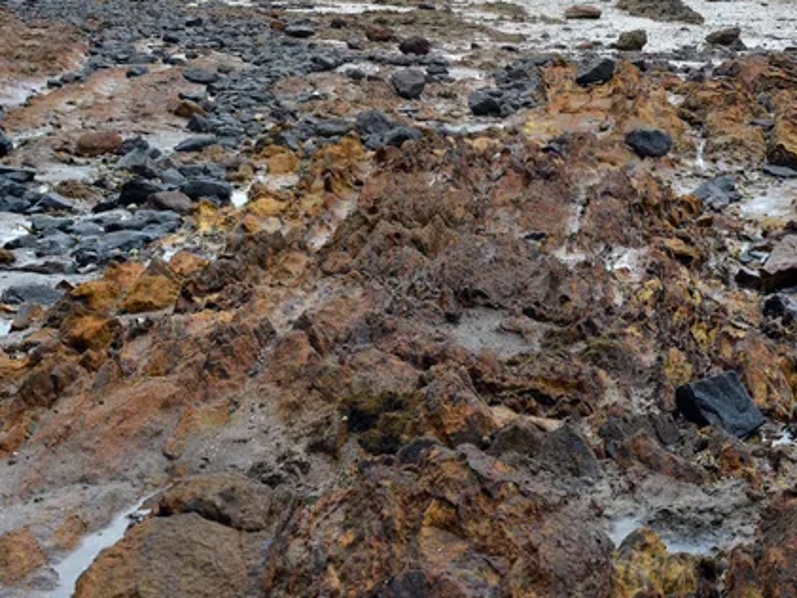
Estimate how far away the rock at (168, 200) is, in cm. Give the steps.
Endpoints: (148, 198), (194, 207)
Actual span ~ 40.0 cm
Span in the image = sqrt((194 - 148)**2 + (207 - 198)**2) = 47 px
Focal length ~ 1110 px
Distance = focal length * actual span / span in the image = 1110 * 40.0 / 47 = 944.7 cm
